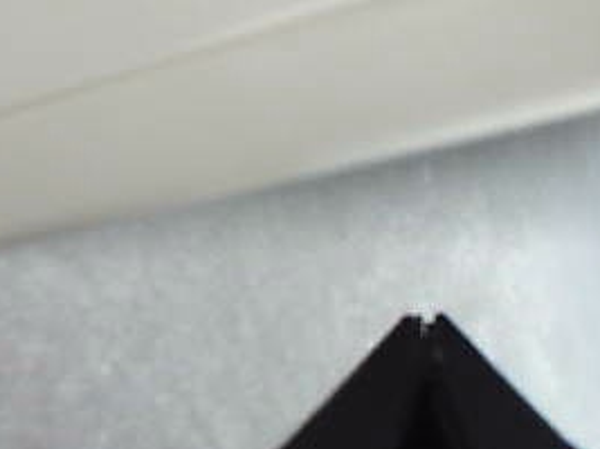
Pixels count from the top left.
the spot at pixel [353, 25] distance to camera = 10 centimeters.
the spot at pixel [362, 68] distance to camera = 10 centimeters.
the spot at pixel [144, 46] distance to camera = 11 centimeters.
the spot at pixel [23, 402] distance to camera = 23 centimeters.
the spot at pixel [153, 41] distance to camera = 11 centimeters.
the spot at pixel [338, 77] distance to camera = 10 centimeters.
